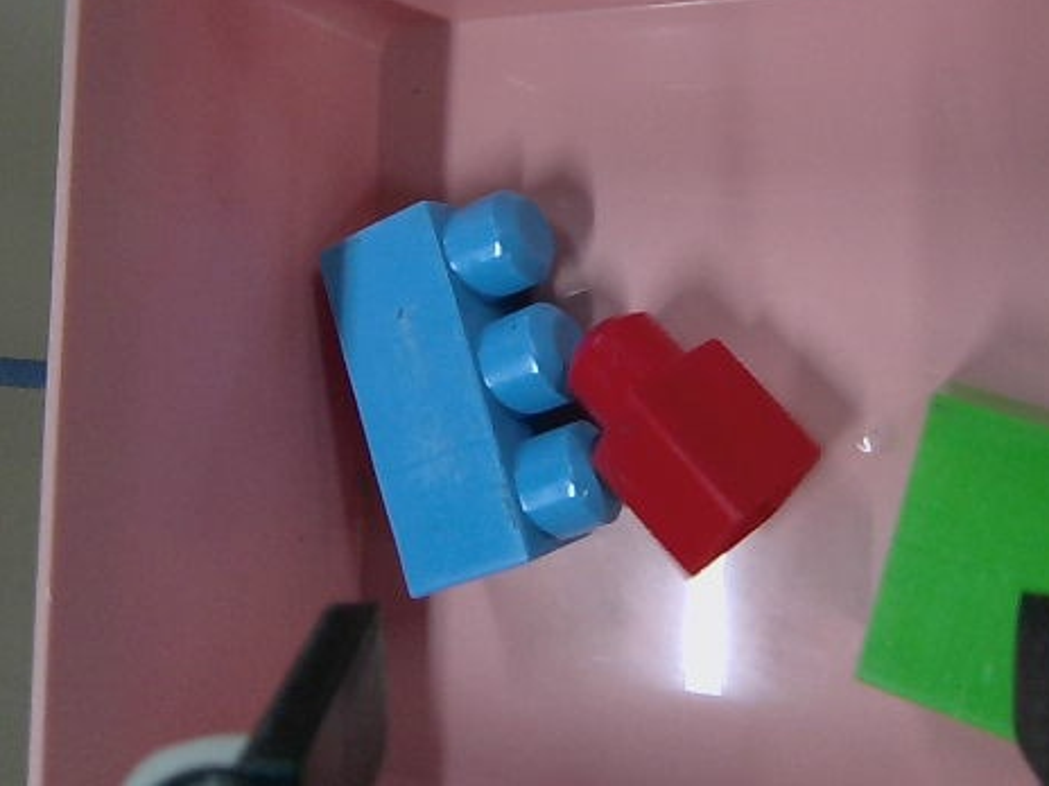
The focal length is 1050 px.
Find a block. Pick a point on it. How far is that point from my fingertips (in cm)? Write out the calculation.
Where the fingertips would meet: pixel (693, 625), depth ≈ 16.0 cm
Block: pixel (457, 369), depth ≈ 26.6 cm
Ahead = object depth - fingertip depth = 26.6 - 16.0 = 10.6 cm
Right of the fingertips ≈ -5.2 cm
Down from the fingertips ≈ -2.7 cm
Distance = √(ahead² + right² + down²) = √(10.6² + (-5.2)² + (-2.7)²) = 12.1 cm
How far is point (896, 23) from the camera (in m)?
0.261
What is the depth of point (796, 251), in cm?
26.8
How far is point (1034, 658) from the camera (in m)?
0.138
